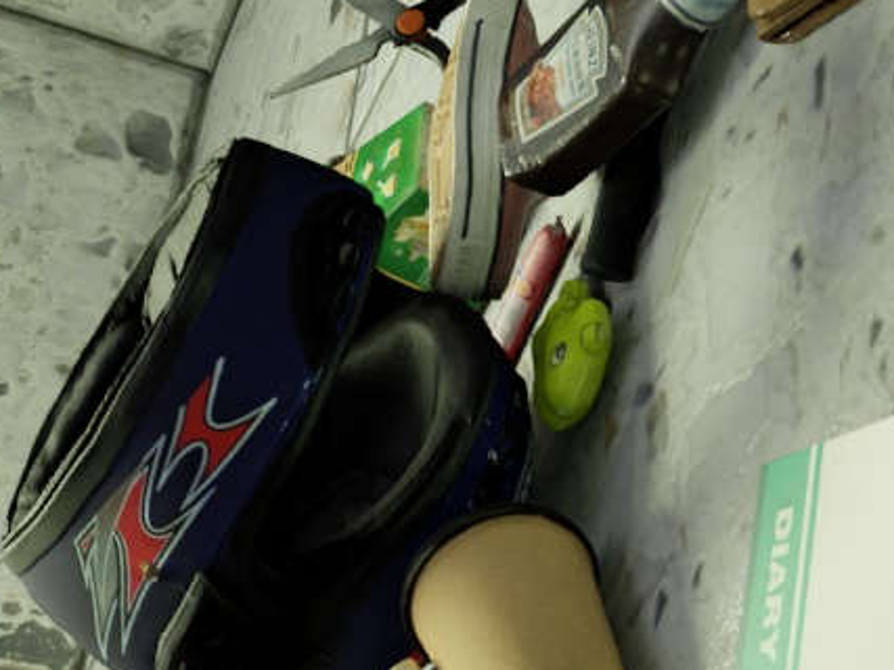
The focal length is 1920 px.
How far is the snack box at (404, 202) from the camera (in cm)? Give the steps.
Endpoints: (421, 102), (421, 288)
Actual span ≈ 11.9 cm
Apparent span = 288 - 102 = 186 px
Depth = focal length * actual span / apparent span = 1920 * 11.9 / 186 = 122.8 cm
